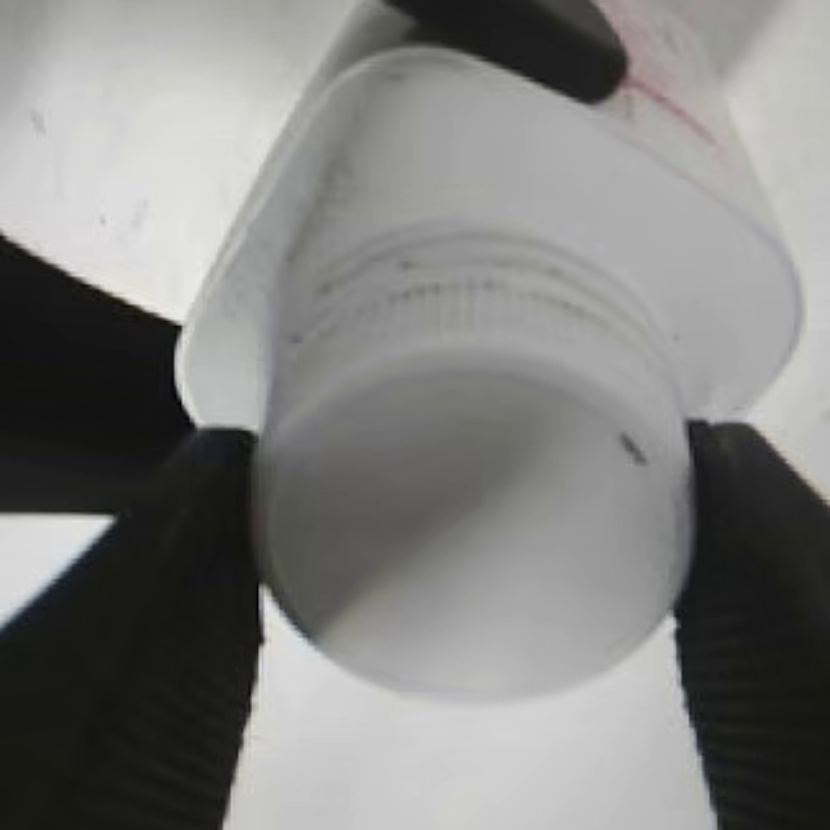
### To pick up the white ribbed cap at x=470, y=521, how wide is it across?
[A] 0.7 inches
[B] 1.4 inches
B

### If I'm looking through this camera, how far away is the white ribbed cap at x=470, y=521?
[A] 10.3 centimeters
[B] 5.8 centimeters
A

